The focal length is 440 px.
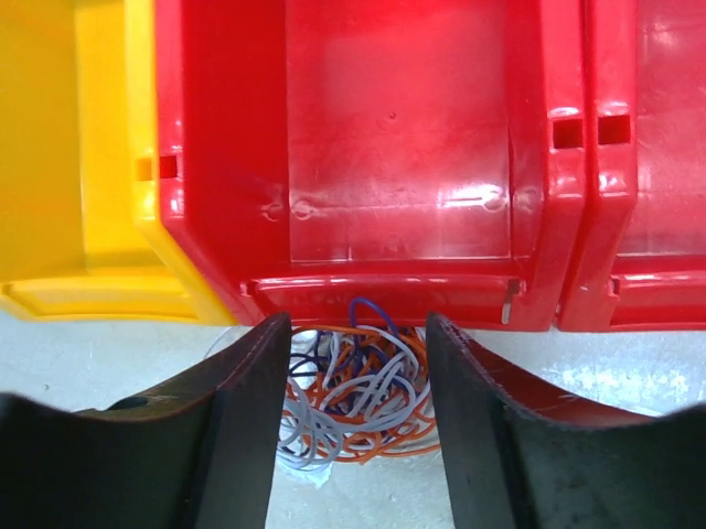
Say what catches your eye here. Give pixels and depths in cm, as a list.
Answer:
- red bin (397,144): 19.1 cm

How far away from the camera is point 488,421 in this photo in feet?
0.245

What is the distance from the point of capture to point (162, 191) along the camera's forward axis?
13.2 cm

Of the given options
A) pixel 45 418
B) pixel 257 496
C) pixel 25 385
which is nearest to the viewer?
pixel 45 418

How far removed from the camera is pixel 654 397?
17.1cm

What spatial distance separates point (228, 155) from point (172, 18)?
0.142 ft

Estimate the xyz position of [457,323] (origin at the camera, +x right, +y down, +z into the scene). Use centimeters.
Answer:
(3.5, 1.9, 15.8)

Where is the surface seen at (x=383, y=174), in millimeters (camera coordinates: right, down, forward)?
(9, -43, 193)

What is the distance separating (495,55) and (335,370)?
0.145 meters

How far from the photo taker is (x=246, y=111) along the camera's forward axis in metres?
0.163

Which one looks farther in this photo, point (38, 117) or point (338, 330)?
point (38, 117)

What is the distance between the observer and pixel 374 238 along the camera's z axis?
194 mm

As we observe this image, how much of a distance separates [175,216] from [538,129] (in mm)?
107

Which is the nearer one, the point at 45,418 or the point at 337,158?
the point at 45,418

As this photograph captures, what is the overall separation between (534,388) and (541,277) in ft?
0.185

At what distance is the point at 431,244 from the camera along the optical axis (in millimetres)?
188

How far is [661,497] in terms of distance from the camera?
3.7cm

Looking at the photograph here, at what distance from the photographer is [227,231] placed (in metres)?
0.152
